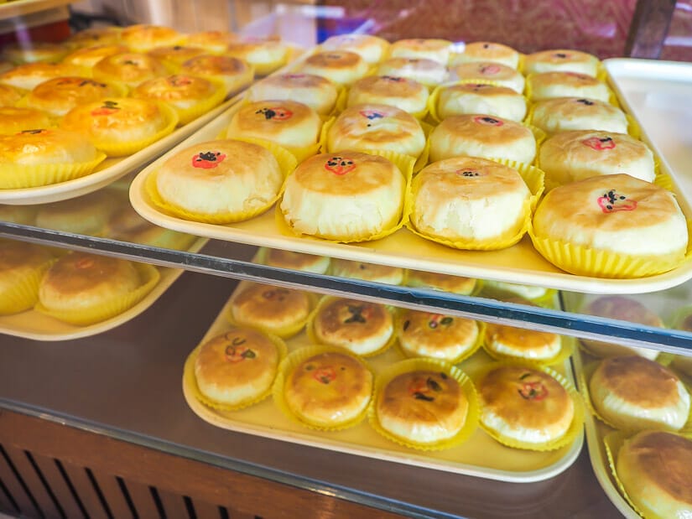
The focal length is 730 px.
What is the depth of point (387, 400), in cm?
50.6
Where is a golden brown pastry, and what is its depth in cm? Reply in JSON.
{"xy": [329, 389], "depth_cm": 51.1}
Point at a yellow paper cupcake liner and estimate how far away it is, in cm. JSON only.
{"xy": [225, 218], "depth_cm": 43.2}
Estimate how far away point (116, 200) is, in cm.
46.2
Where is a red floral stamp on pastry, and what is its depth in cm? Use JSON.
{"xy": [616, 202], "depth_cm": 40.3}
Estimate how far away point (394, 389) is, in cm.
51.3
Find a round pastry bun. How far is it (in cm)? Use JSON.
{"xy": [614, 216], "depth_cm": 39.3}
